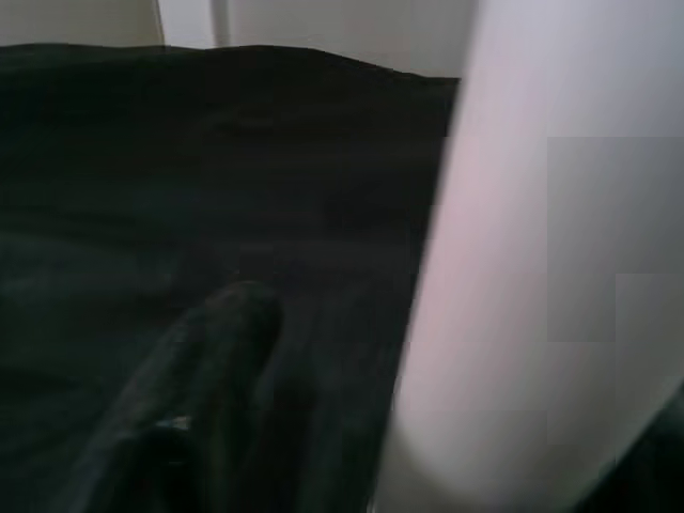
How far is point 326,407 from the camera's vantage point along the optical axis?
114mm

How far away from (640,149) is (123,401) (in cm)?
6.5

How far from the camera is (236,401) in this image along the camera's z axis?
0.065 m

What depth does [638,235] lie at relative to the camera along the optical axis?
36mm

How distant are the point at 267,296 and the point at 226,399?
1.03 inches

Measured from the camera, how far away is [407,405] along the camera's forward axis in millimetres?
61

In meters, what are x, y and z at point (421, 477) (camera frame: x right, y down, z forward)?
(0.012, 0.032, 0.062)

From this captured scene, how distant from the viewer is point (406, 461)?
0.207 ft

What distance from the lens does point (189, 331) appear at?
0.069 metres

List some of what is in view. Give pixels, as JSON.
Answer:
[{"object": "leg", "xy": [546, 278]}]

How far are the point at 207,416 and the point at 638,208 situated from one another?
56 millimetres

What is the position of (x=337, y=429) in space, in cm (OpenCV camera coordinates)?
(-0.1, 4.5, 10.9)

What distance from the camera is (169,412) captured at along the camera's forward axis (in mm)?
58

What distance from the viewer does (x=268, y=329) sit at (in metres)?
0.081
